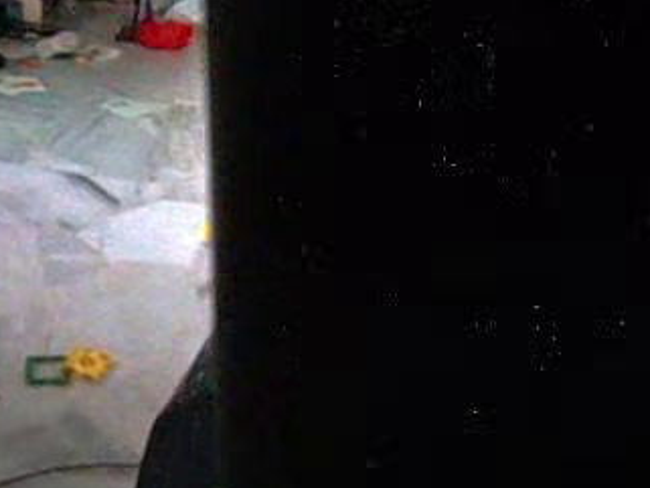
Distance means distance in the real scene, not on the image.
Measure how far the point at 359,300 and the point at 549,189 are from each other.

~1.4 cm.

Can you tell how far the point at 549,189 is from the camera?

~5.3 cm.

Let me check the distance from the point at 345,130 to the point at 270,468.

~2.4 cm.

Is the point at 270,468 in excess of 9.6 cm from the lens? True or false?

False.

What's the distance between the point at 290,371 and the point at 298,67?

~2.0 cm.

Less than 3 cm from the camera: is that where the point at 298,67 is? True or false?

False.

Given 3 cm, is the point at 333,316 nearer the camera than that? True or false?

False.

